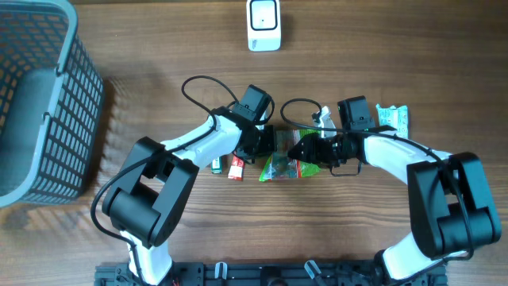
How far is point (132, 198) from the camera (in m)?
0.484
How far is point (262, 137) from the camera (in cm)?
80.8
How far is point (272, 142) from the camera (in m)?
0.818
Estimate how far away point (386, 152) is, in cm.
60.3
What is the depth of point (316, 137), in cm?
81.0
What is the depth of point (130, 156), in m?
0.483
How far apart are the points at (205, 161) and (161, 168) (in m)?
0.078
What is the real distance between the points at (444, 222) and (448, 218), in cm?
0.8
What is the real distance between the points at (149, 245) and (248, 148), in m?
0.348
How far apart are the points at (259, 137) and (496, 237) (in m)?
0.468
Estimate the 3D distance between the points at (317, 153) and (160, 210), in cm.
42.9
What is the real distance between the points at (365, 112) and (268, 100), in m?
0.200
